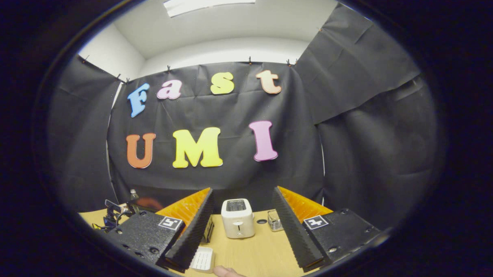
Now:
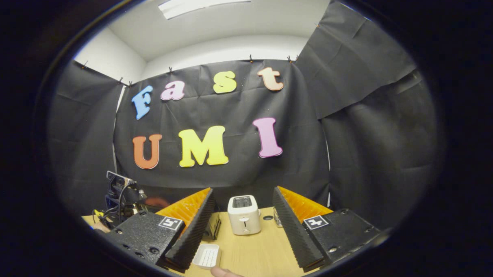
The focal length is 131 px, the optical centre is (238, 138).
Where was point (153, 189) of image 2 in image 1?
[145, 189]
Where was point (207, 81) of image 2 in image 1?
[204, 81]
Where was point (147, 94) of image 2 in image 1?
[143, 91]
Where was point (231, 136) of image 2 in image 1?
[226, 138]
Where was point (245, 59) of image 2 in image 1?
[244, 60]
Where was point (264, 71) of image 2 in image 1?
[263, 74]
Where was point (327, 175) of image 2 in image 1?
[321, 180]
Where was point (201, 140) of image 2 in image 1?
[196, 141]
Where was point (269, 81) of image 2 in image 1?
[267, 84]
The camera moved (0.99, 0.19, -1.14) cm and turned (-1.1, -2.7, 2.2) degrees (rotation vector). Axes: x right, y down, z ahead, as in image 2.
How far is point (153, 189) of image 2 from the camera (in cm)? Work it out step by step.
Match in image 1: (145, 189)
Lens distortion: too large to triangulate
Estimated depth: about 76.7 cm
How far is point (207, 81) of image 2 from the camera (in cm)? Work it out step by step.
Match in image 1: (204, 81)
Lens distortion: too large to triangulate
Estimated depth: about 104.6 cm
